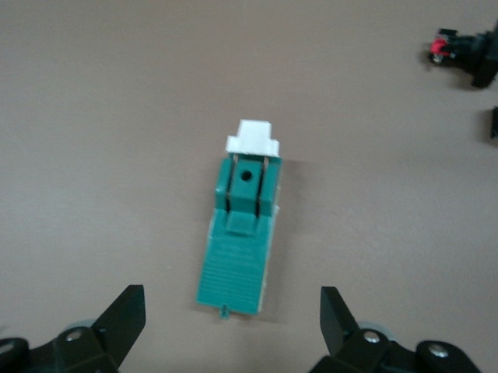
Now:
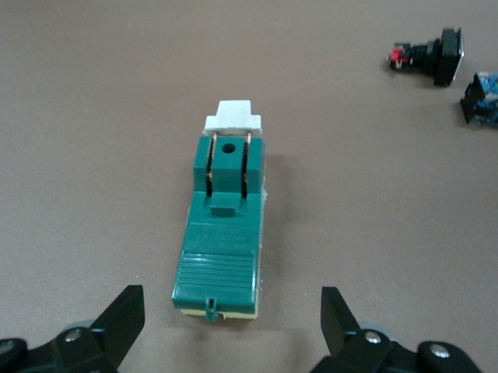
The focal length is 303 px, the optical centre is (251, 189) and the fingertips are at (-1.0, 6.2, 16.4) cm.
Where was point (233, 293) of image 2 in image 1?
[242, 303]
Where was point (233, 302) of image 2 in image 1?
[241, 310]
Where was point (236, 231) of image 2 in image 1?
[247, 250]
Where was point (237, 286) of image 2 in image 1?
[246, 298]
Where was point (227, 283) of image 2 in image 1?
[238, 295]
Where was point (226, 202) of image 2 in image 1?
[241, 221]
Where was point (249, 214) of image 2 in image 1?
[260, 236]
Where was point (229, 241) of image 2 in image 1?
[242, 259]
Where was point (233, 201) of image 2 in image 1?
[248, 222]
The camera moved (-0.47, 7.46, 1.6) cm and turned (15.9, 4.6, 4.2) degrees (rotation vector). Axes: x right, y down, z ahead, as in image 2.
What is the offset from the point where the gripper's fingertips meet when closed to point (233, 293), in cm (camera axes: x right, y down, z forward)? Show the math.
Match in image 1: (242, 303)
Lens distortion: small
Without the rotation = (242, 303) rotated by (-15.9, -4.6, -4.2) degrees = (227, 416)
Disparity in y = 416 - 293 = 123 px
Pixels from centre = 416 - 189 = 227 px
Depth = (focal length * move down - pixels from centre * move ahead) / disparity = (303 * 7.46 - 227 * 1.6) / 123 = (2260.38 - 363.2) / 123 = 1897.18 / 123 = 15.4 cm
Right of the camera = (x - centre x) * depth / focal length = (233 - 251) * 15.4 / 303 = -0.9 cm
Down from the camera = (y - centre y) * depth / focal length = (293 - 189) * 15.4 / 303 = 5.3 cm
From the fingertips = (right, down, depth) - fingertips = (-0.9, 5.3, 15.4) - (-1.0, 6.2, 16.4) = (0.1, -0.9, -1.0) cm
Between the fingers? maybe
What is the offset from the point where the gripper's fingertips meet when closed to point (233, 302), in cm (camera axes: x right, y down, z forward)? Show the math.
Match in image 1: (241, 310)
Lens distortion: small
Without the rotation = (241, 310) rotated by (-15.9, -4.6, -4.2) degrees = (226, 425)
Disparity in y = 425 - 302 = 123 px
Pixels from centre = 425 - 189 = 236 px
Depth = (focal length * move down - pixels from centre * move ahead) / disparity = (303 * 7.46 - 236 * 1.6) / 123 = (2260.38 - 377.6) / 123 = 1882.78 / 123 = 15.3 cm
Right of the camera = (x - centre x) * depth / focal length = (233 - 251) * 15.3 / 303 = -0.9 cm
Down from the camera = (y - centre y) * depth / focal length = (302 - 189) * 15.3 / 303 = 5.7 cm
From the fingertips = (right, down, depth) - fingertips = (-0.9, 5.7, 15.3) - (-1.0, 6.2, 16.4) = (0.1, -0.5, -1.1) cm
Between the fingers? yes
